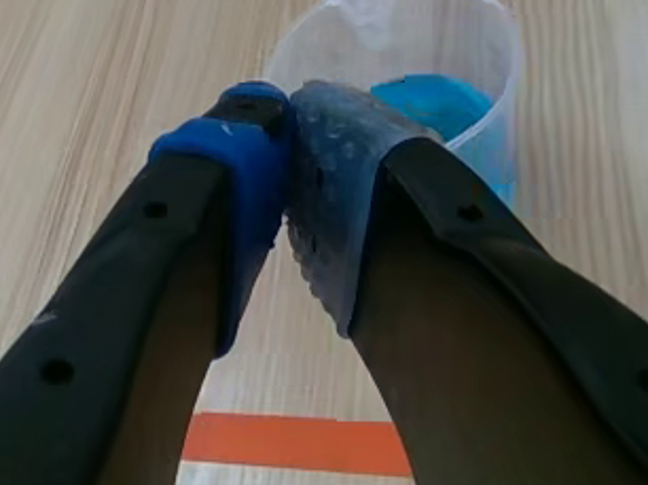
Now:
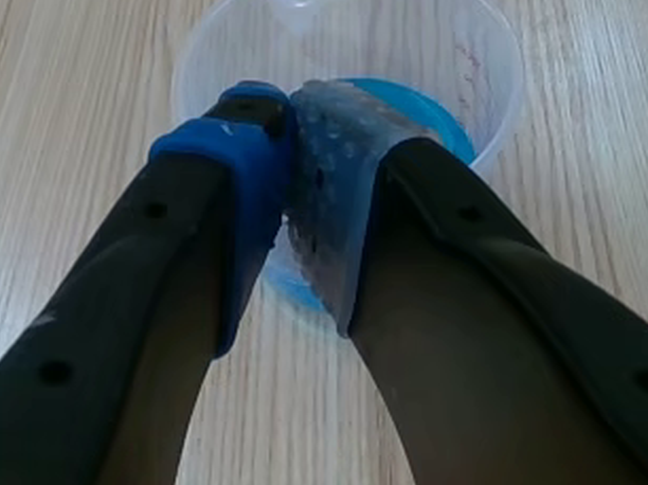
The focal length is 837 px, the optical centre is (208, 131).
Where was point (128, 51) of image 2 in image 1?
[243, 69]
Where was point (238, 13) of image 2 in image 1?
[315, 27]
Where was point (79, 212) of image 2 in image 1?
hidden
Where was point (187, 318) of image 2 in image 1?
on the gripper
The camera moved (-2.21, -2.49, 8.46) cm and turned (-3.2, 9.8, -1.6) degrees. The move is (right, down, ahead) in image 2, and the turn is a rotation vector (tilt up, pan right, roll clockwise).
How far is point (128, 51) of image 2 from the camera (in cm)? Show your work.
Same point in image 1: (243, 69)
Lens distortion: small
Without the rotation = (243, 69) rotated by (3.2, -9.8, 1.6) degrees = (101, 20)
Parallax in y = 20 − 51 = -31 px
Pixels from centre = 20 − 131 = -111 px
Depth = (focal length × move down − pixels from centre × move ahead) / parallax = (837 × (-2.49) − (-111) × 8.46) / (-31) = (-2084.13 − (-939.06)) / (-31) = -1145.07 / (-31) = 36.9 cm
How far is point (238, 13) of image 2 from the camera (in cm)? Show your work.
Same point in image 1: (315, 27)
Lens distortion: small
Without the rotation = (315, 27) rotated by (3.2, -9.8, 1.6) degrees = (175, -19)
Parallax in x = 175 − 238 = -63 px
Pixels from centre = 175 − 208 = -33 px
Depth = (focal length × move right − pixels from centre × move ahead) / parallax = (837 × (-2.21) − (-33) × 8.46) / (-63) = (-1849.77 − (-279.18)) / (-63) = -1570.59 / (-63) = 24.9 cm
